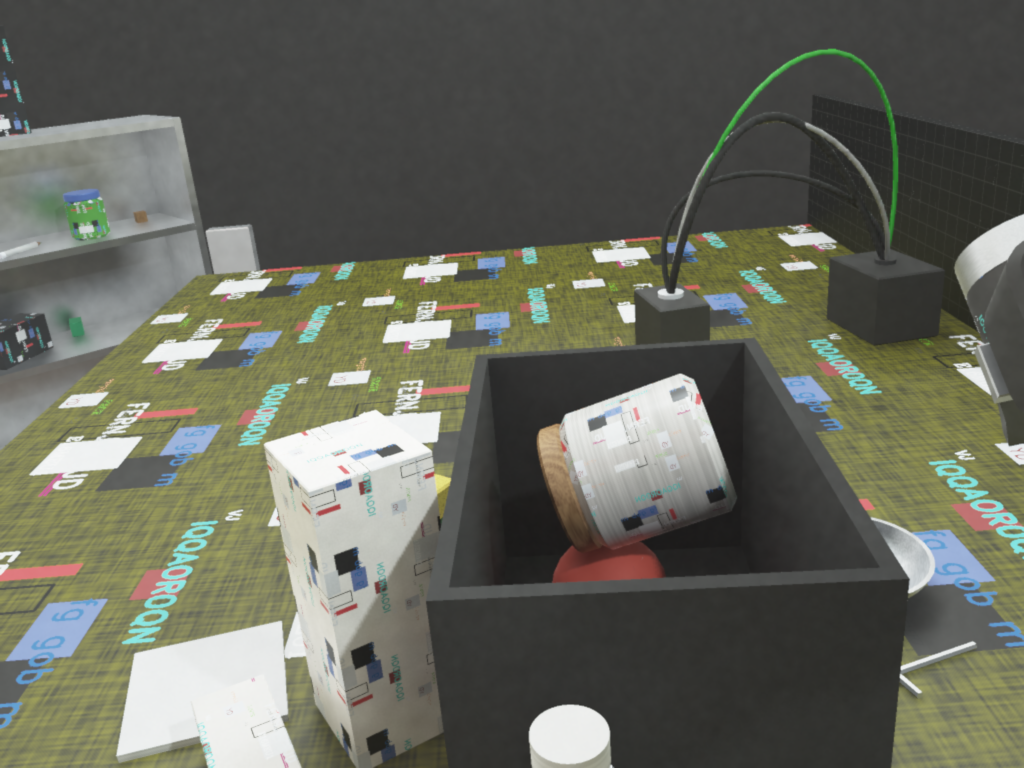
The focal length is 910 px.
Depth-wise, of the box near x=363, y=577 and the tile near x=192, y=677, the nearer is the box.
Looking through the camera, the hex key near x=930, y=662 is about 0.569 m away.
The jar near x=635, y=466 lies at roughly 0.517 m from the camera.
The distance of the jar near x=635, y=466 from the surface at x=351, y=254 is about 2.943 m.
